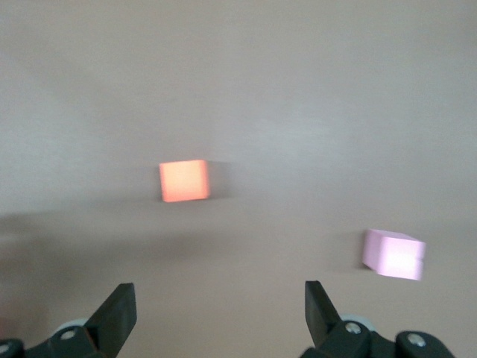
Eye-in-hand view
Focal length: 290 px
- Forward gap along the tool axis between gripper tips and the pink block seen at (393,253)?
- 27.2 cm
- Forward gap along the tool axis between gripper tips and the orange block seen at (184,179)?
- 28.1 cm
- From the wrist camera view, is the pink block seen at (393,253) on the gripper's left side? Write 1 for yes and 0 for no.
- 0
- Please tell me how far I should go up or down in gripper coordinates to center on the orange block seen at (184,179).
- Up: 2.9 cm
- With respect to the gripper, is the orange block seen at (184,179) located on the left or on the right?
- Left
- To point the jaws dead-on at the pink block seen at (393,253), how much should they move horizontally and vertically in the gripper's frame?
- Right: 25.2 cm; down: 8.8 cm
